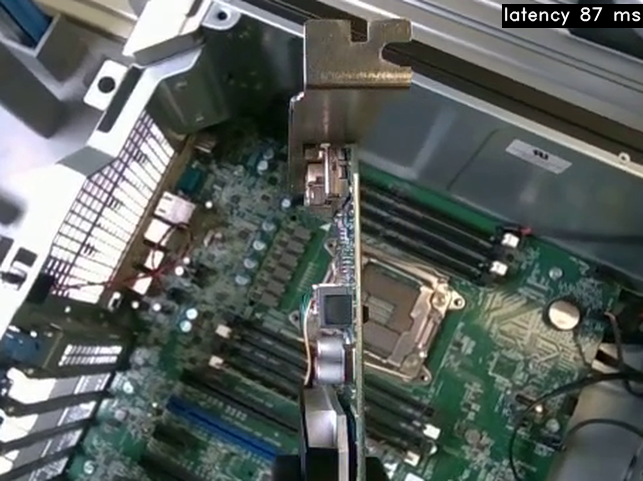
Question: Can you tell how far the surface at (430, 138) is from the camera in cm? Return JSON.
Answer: {"estimate_cm": 31.5}

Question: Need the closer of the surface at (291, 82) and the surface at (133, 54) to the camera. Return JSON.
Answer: {"estimate": "surface at (133, 54)"}

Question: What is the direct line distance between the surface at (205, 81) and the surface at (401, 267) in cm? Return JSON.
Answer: {"estimate_cm": 17.9}

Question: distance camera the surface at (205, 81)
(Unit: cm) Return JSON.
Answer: {"estimate_cm": 29.6}

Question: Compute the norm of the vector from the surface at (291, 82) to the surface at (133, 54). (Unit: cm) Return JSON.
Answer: {"estimate_cm": 10.0}

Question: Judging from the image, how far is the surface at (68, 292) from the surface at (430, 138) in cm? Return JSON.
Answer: {"estimate_cm": 21.9}

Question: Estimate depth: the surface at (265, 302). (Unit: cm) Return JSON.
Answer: {"estimate_cm": 37.5}

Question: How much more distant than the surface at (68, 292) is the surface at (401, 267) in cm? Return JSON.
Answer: {"estimate_cm": 8.2}

